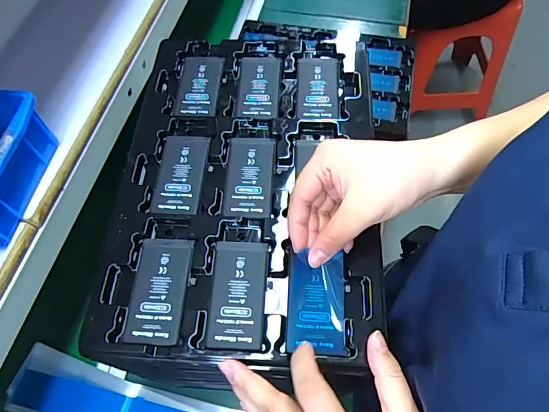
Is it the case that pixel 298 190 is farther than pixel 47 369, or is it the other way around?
pixel 47 369

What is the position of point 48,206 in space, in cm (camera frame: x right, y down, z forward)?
(-21.5, 0.1, 38.6)

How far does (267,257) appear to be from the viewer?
13.27 inches

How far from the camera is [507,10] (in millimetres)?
1176

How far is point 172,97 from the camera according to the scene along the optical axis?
16.43 inches

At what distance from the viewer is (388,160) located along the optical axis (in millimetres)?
293

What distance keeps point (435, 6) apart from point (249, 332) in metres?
1.09

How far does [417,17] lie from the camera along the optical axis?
1.11 m

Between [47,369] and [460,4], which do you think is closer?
[47,369]

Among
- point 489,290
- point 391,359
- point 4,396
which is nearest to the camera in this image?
point 489,290

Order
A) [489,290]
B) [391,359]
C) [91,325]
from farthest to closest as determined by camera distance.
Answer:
[91,325] → [391,359] → [489,290]

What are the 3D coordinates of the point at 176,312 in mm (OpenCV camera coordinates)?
(-76, 83, 316)

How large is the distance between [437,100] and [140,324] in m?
1.37

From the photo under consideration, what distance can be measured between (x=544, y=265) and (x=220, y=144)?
0.924 feet

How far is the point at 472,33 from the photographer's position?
1.20 m

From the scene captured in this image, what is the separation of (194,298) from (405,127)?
486 mm

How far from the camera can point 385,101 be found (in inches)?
27.32

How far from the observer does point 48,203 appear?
38.6cm

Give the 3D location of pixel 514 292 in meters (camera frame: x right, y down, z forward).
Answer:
(0.107, 0.039, 0.181)

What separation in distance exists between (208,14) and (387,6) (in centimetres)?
44.1

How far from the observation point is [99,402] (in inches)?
19.68

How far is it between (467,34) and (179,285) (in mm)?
1233

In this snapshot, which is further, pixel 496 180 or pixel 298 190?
pixel 298 190
